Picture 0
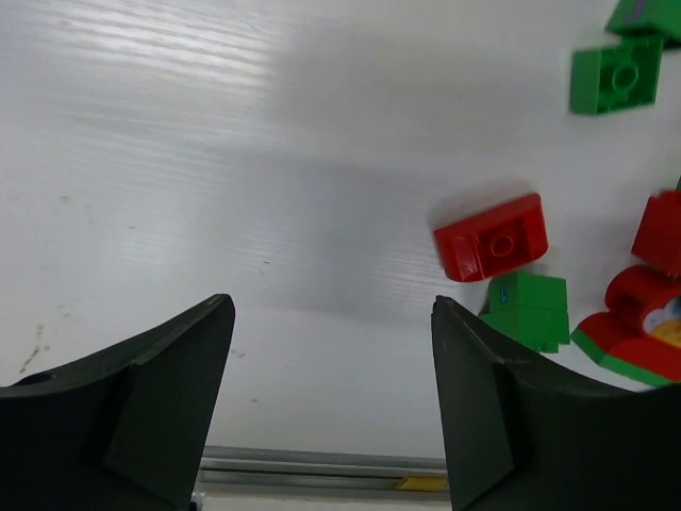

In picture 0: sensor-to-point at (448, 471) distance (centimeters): 12
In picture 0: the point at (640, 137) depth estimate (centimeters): 24
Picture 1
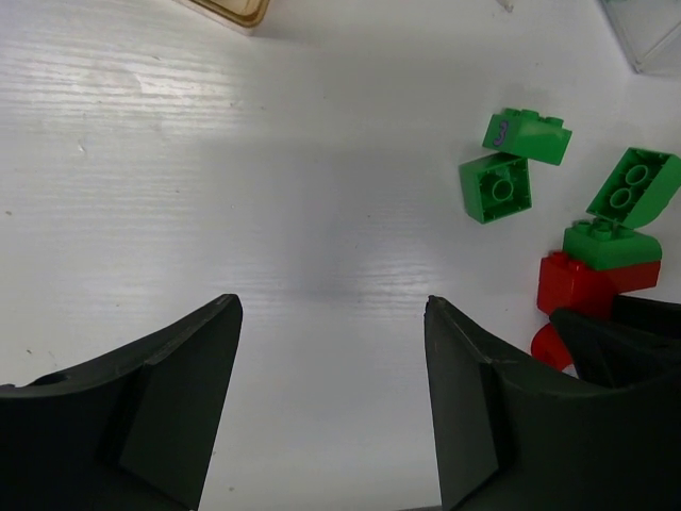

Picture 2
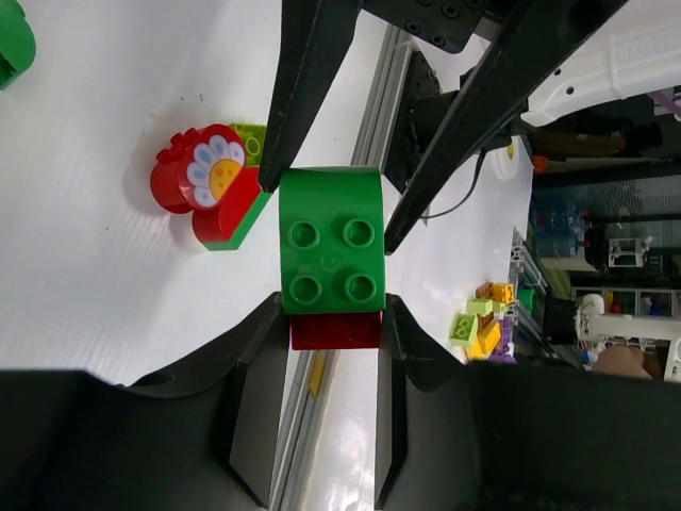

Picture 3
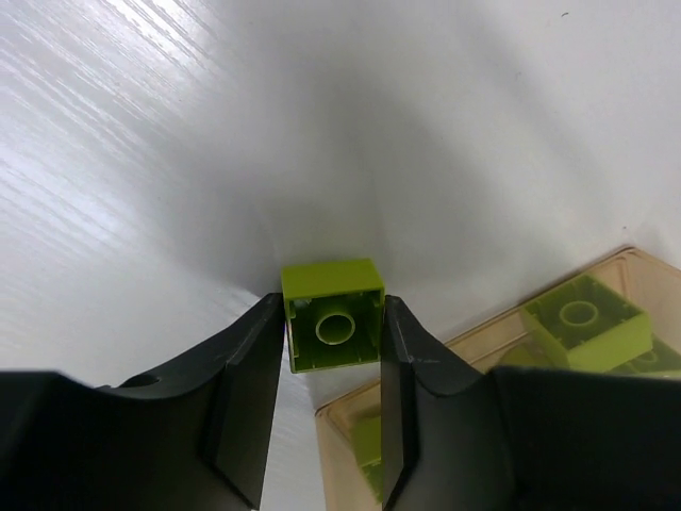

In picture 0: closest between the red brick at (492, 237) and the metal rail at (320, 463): red brick
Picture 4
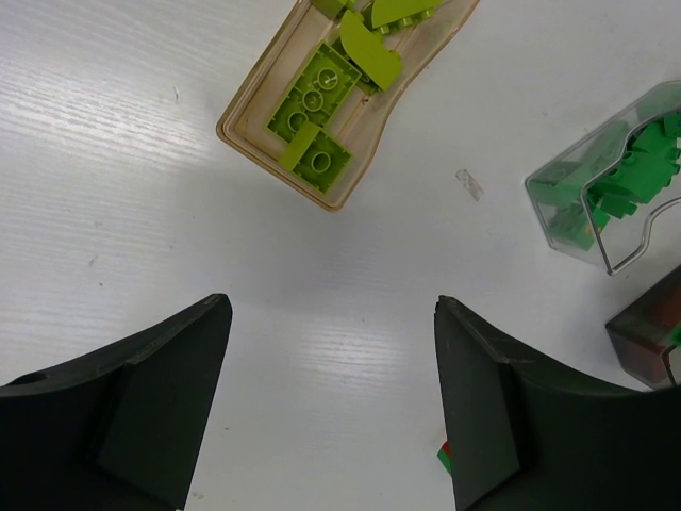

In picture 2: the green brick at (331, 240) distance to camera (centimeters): 13
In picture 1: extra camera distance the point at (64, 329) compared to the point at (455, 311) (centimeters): 12
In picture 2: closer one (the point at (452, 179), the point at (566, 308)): point at (452, 179)
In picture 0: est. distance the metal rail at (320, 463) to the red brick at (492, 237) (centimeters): 21
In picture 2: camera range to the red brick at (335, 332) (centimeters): 14
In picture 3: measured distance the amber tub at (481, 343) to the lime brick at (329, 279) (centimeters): 8
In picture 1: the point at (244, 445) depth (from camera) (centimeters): 30
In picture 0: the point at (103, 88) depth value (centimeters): 20
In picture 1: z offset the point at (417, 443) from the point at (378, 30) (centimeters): 11
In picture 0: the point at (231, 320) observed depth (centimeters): 15
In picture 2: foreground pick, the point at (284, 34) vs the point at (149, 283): point at (284, 34)
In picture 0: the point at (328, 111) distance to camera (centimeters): 21
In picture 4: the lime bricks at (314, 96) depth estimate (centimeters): 27
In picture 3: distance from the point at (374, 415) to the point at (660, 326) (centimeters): 12
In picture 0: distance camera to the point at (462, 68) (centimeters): 21
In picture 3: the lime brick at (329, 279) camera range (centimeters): 14
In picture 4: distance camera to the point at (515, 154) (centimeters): 33
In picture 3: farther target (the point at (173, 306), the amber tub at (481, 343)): amber tub at (481, 343)
